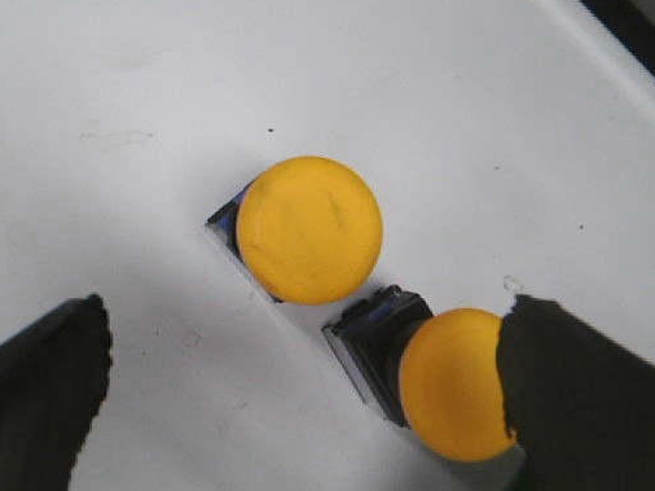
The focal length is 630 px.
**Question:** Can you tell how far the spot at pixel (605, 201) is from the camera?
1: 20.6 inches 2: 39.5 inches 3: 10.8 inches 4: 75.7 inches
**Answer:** 3

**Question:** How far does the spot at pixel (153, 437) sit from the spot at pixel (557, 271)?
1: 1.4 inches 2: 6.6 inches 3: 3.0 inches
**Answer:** 2

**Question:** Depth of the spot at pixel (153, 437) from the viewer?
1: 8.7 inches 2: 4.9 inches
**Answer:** 1

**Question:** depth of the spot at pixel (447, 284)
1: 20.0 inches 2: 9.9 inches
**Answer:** 2

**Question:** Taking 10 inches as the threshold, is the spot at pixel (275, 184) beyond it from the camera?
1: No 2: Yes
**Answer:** 1

